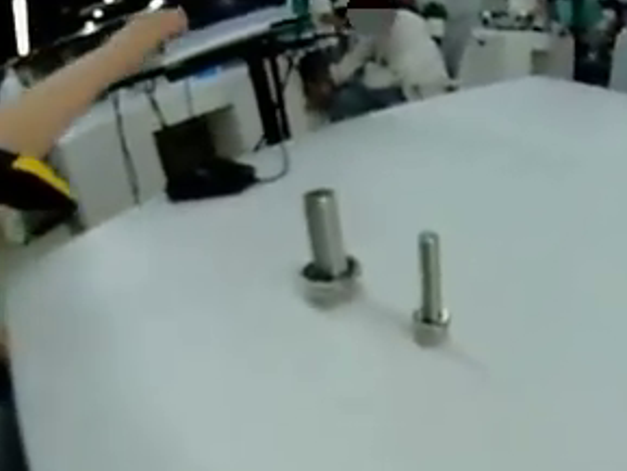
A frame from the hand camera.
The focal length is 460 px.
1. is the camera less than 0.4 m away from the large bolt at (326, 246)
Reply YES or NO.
YES
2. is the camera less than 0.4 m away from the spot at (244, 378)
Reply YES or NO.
YES
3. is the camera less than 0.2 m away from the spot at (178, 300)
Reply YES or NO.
NO
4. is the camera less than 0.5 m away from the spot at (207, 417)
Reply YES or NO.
YES
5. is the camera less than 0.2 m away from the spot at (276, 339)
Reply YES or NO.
NO
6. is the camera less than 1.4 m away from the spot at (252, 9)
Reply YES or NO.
YES
